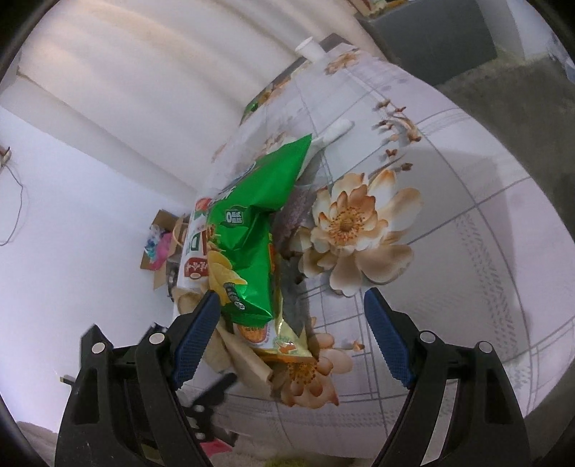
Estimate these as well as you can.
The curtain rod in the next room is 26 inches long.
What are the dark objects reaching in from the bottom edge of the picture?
They are the black, ridged fingers of a gripper.
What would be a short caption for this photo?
Robot gripper over a cluttered floral surface
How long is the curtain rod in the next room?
26 inches
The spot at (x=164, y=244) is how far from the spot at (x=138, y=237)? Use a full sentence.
distance from the spot at (x=138, y=237) to the spot at (x=164, y=244) is roughly 23.3 cm
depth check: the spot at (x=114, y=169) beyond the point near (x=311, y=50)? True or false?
true
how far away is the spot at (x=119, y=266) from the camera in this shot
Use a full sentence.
In camera coordinates, the spot at (x=119, y=266) has a depth of 99.6 cm.
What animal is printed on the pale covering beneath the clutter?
Flowers
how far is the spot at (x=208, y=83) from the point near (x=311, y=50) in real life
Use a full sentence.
Taking depth into account, the point near (x=311, y=50) and the spot at (x=208, y=83) are 57.5 cm apart.
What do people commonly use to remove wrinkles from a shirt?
A clothes iron
